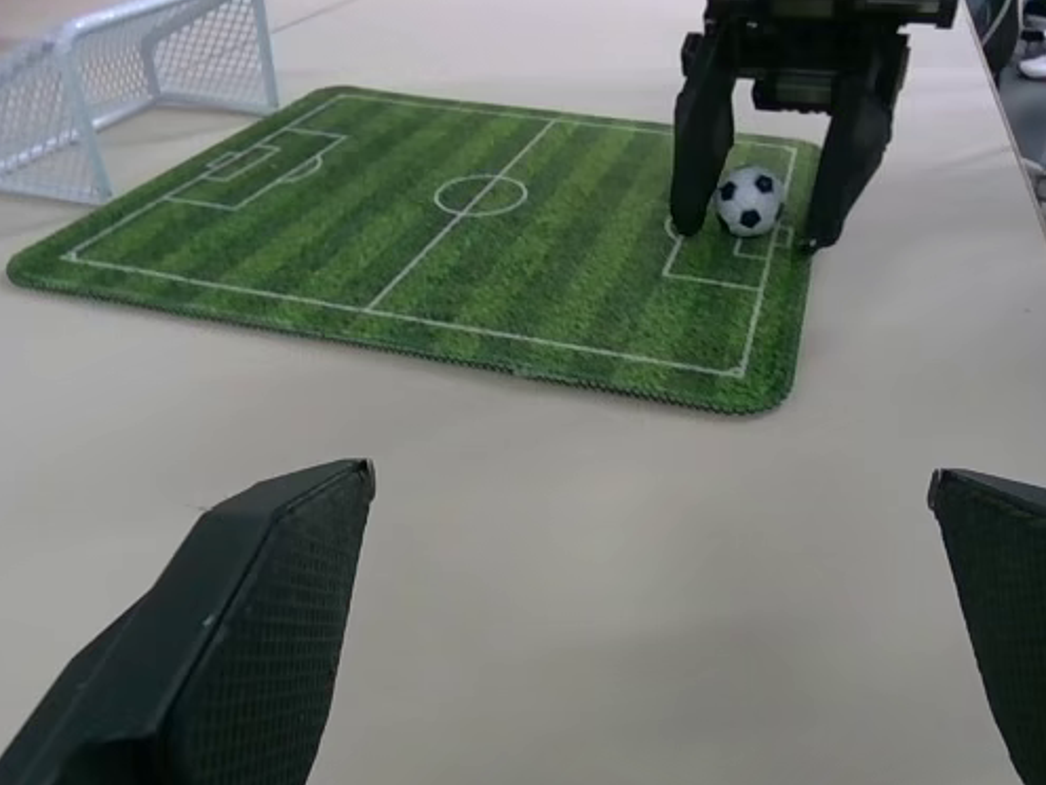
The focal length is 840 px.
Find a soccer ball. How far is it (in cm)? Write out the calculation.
Location: (751, 190)
Edges: (748, 167), (748, 235)
Span in pixels = 235 - 167 = 68 px
Actual span ≈ 2.1 cm
Depth = focal length * actual span / span in pixels = 840 * 2.1 / 68 = 25.9 cm
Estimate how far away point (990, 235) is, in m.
0.28
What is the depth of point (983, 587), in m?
0.09
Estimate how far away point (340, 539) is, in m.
0.09
